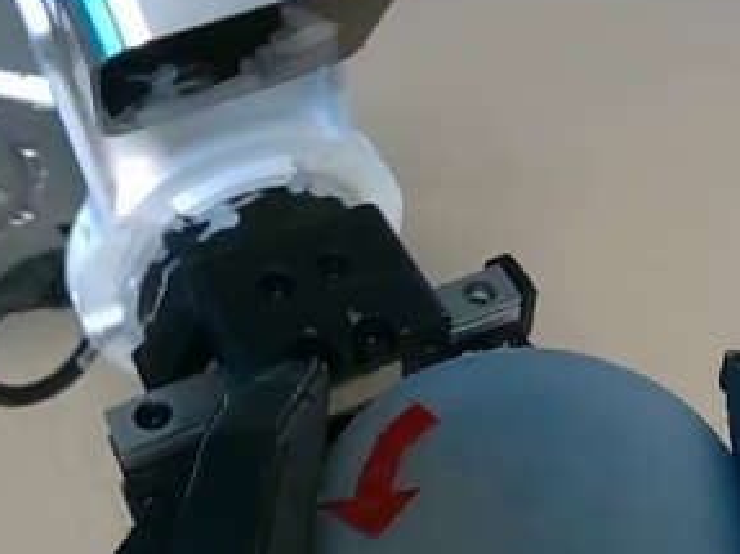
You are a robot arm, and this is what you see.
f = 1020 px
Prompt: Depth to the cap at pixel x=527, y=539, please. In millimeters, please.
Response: 111 mm.

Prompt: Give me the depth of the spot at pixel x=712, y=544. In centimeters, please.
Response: 10.6 cm.

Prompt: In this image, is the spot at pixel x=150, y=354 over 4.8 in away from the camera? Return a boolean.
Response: True

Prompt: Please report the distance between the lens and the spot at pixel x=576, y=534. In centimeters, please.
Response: 11.1 cm.

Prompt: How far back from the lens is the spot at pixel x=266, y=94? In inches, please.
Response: 7.0 in.

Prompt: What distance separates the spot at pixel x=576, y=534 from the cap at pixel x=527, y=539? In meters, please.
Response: 0.006 m.

